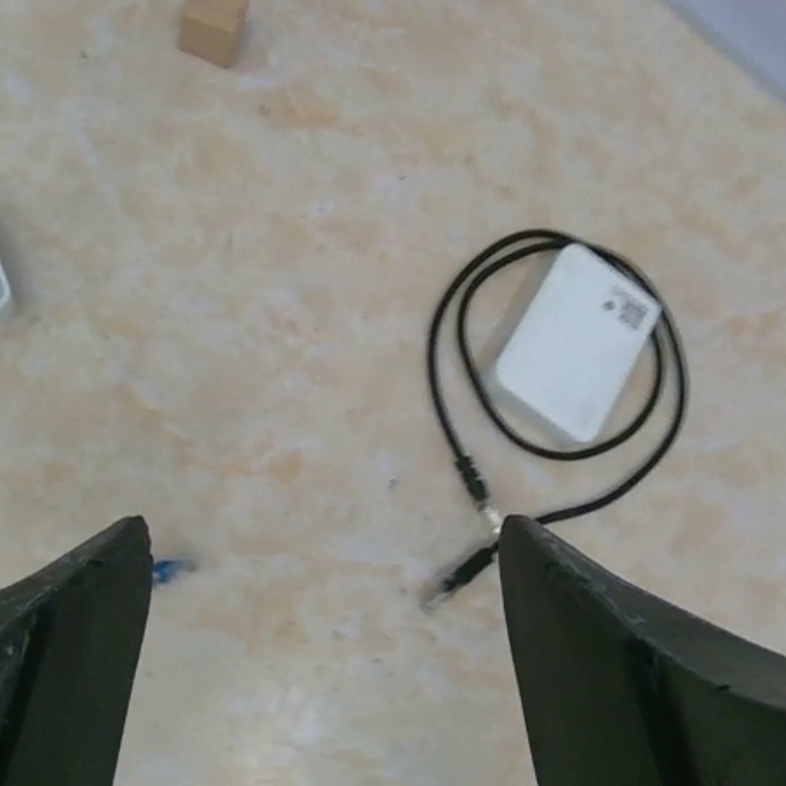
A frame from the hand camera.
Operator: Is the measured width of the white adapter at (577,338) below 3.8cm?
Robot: No
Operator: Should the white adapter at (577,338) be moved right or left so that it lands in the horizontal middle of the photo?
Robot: left
